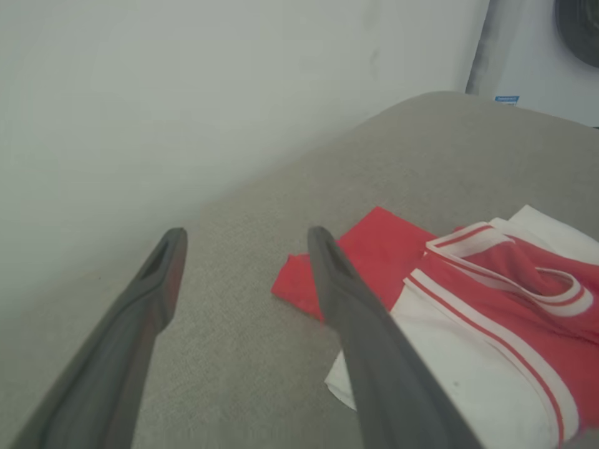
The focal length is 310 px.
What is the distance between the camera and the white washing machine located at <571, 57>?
Depth: 94.6 centimetres.
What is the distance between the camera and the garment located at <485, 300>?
Depth: 25.0 centimetres.
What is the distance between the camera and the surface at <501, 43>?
Depth: 97.6 centimetres.
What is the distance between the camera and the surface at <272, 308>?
Depth: 29.0 centimetres.
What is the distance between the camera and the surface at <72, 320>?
Depth: 28.8 centimetres.
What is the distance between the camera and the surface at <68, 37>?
Depth: 33.8 centimetres.
